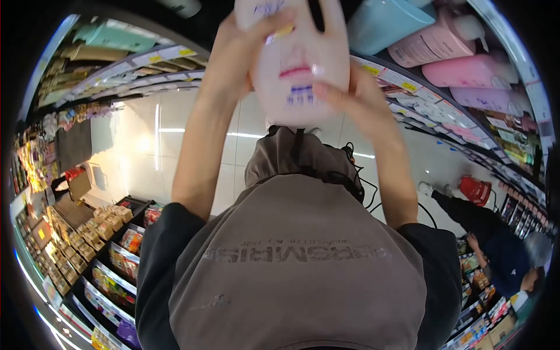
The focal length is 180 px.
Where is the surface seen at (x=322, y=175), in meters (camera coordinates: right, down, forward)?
(0.081, -0.025, 0.384)

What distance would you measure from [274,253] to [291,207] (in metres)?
0.087

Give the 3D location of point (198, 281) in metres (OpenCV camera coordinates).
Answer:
(-0.090, 0.099, 0.152)

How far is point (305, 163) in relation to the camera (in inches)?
15.34

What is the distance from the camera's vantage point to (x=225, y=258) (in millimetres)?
190

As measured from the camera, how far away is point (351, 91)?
189mm

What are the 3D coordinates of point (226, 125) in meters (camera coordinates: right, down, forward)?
(-0.079, -0.082, 0.222)

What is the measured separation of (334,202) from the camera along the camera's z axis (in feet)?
0.961

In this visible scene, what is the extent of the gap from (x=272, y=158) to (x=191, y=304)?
357 mm

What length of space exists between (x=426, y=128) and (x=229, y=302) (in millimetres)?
1254

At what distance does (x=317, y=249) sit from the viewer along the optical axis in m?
0.209

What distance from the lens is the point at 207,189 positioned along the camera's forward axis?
10.74 inches

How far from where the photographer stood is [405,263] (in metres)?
0.184

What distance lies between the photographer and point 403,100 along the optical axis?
52.0 cm

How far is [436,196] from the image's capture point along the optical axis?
4.362ft
